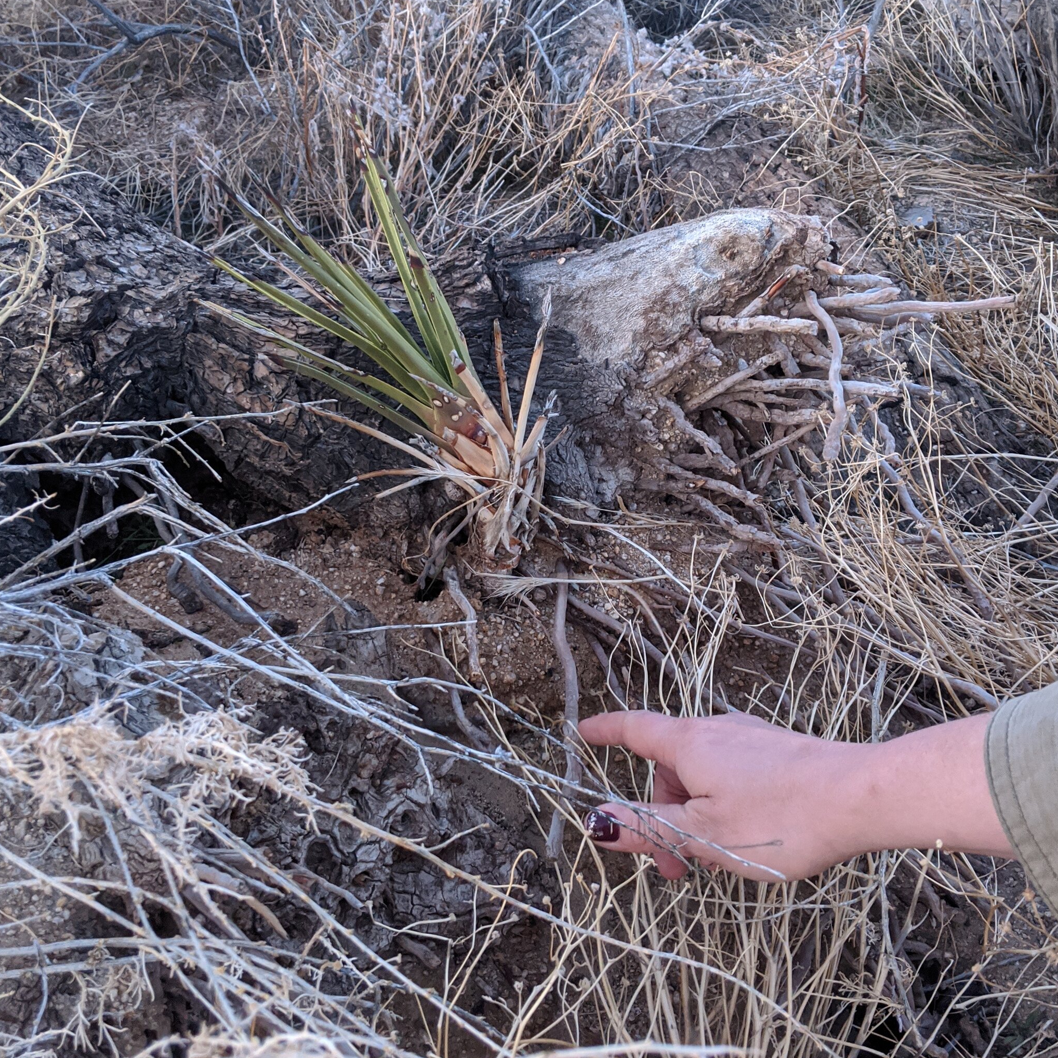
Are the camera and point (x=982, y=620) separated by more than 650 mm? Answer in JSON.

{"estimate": true}

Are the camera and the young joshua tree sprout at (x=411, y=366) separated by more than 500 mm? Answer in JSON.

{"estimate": true}

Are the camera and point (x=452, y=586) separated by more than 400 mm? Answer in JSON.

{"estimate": true}

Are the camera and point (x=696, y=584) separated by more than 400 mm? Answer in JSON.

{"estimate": true}

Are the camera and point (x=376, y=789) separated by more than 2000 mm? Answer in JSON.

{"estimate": false}

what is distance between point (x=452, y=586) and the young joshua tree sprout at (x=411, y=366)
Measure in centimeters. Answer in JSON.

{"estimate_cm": 15.4}

